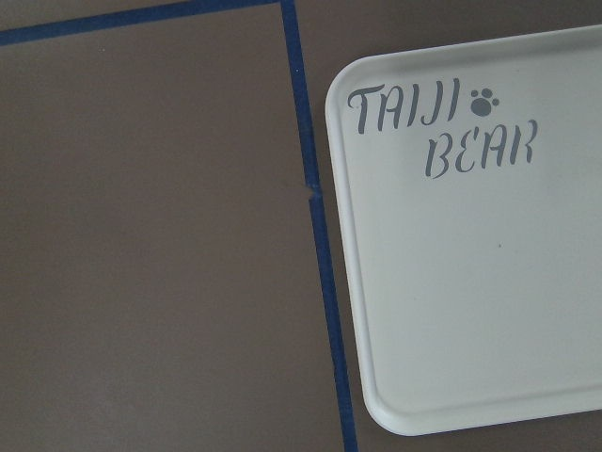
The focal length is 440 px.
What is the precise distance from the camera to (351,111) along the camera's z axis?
0.30m

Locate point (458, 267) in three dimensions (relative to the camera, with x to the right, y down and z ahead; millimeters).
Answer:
(113, 28, 315)

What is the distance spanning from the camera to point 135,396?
1.068ft

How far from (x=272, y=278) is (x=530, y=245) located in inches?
7.38

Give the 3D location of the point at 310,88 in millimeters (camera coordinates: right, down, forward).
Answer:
(7, -98, 306)

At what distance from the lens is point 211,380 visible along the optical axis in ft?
1.06

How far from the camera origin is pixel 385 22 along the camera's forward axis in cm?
30.2

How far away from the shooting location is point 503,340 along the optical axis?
1.047ft

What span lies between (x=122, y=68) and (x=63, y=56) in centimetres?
4.2

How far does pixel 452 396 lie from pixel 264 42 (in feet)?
0.95

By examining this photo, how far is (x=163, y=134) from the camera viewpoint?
309mm

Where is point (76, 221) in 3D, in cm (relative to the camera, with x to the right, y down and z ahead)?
(-16.2, -0.5, 31.5)

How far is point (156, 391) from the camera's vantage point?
325mm

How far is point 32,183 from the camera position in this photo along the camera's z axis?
0.31m

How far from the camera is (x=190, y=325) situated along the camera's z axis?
0.32 meters

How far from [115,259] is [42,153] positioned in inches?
3.55

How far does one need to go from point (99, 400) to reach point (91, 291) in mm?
83

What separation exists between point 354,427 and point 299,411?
0.140 ft

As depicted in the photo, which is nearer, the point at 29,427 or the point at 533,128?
the point at 533,128

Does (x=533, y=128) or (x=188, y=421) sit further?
(x=188, y=421)
